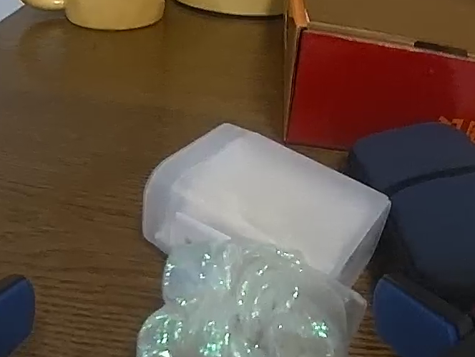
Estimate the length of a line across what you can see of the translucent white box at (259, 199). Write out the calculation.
True size ≈ 9.8 cm
Endpoints: (147, 180), (385, 222)
Apparent size = √((385 − 147)² + (222 − 180)²) = 242 px
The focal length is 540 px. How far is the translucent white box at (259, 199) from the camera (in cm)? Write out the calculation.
Depth = focal length × true size / apparent size = 540 × 9.8 / 242 = 21.9 cm
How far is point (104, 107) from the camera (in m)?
0.34
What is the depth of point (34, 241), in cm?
22.8
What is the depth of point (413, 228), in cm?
19.9
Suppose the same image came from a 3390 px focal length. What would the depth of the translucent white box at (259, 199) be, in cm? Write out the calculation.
Depth = focal length × true size / apparent size = 3390 × 9.8 / 242 = 137.3 cm
